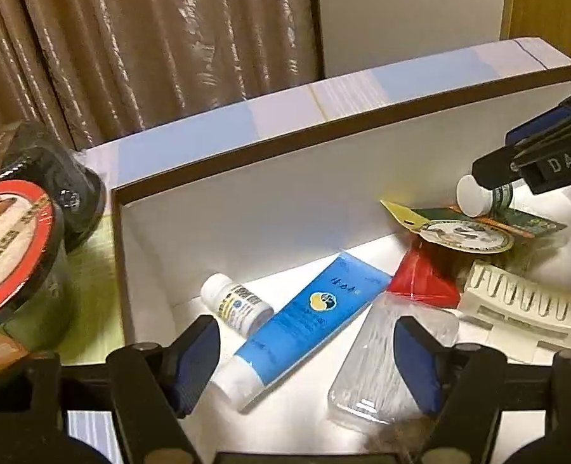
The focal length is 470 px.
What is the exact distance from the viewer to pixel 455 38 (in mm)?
715

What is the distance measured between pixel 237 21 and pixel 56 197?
109.2 cm

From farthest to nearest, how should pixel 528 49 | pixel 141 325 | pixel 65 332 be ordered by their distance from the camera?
pixel 528 49
pixel 65 332
pixel 141 325

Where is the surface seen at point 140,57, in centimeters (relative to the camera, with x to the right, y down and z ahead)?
(-43.3, -50.9, 128.4)

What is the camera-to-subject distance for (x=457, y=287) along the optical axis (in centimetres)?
29.2

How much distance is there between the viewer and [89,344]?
12.57 inches

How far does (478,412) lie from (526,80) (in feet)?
0.948

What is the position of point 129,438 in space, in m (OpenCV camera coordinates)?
(-0.025, 0.033, 0.067)

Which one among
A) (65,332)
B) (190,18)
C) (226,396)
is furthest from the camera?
(190,18)

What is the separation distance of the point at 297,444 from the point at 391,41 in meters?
0.898

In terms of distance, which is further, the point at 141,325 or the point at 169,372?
the point at 141,325

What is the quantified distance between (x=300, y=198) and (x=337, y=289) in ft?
0.227

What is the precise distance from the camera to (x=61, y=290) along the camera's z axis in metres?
0.302

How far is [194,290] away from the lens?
32.9 centimetres

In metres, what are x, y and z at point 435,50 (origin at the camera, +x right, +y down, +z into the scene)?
(0.272, -0.330, 0.787)

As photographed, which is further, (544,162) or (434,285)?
(434,285)

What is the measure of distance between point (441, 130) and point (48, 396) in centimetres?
28.0

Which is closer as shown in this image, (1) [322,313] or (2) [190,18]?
(1) [322,313]

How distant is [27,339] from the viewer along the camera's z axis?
0.923ft

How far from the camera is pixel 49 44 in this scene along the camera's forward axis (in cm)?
111.0

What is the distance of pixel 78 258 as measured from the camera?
0.378 meters

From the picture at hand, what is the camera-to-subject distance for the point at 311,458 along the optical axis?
0.063m

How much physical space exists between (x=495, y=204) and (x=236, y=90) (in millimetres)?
1251
